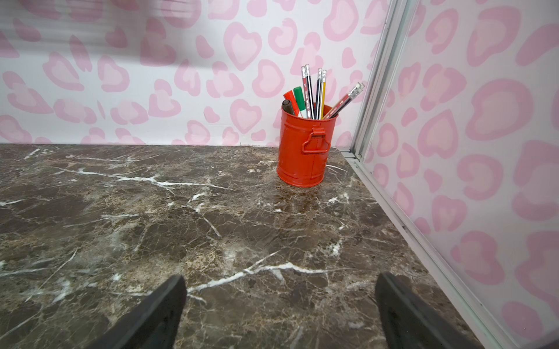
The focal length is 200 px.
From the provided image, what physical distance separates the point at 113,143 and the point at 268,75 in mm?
387

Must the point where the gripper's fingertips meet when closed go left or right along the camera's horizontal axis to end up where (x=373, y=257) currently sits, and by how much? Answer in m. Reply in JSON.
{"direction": "right", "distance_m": 0.119}

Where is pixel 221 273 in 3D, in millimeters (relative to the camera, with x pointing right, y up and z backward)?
(-60, -101, -214)

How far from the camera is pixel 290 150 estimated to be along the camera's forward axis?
1.055ft

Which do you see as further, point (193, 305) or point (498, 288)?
point (498, 288)

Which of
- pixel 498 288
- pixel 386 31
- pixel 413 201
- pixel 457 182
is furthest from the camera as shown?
pixel 386 31

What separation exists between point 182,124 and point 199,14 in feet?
0.677

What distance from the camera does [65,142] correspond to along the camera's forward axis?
1.442ft

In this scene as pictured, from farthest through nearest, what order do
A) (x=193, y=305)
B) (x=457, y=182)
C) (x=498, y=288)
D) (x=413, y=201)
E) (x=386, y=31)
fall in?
(x=386, y=31)
(x=413, y=201)
(x=457, y=182)
(x=498, y=288)
(x=193, y=305)

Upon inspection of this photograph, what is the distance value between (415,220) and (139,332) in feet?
1.396

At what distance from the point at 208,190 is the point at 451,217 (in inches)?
15.10

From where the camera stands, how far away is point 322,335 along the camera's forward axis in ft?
0.575

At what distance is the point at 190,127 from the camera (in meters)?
0.458

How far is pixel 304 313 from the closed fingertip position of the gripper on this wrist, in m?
0.121

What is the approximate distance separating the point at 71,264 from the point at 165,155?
0.741ft

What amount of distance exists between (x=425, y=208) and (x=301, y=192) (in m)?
0.222

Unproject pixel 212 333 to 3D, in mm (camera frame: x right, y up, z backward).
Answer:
(-57, -129, -170)

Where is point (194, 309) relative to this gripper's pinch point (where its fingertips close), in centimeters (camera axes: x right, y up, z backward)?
(-7.9, -6.8, -8.9)

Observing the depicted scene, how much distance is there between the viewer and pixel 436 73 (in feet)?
1.077

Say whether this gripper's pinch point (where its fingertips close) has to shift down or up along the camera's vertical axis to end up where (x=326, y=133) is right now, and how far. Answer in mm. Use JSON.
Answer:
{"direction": "up", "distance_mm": 109}

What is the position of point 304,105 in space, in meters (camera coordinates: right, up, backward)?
(0.047, 0.114, -0.346)

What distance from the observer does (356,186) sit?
1.179 ft

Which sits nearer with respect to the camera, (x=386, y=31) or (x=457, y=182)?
(x=457, y=182)

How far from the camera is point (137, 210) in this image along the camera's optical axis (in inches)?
10.86

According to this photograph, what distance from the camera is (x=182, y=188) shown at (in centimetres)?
32.0

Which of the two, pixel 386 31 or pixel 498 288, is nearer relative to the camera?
pixel 498 288

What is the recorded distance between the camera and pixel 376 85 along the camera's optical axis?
17.11 inches
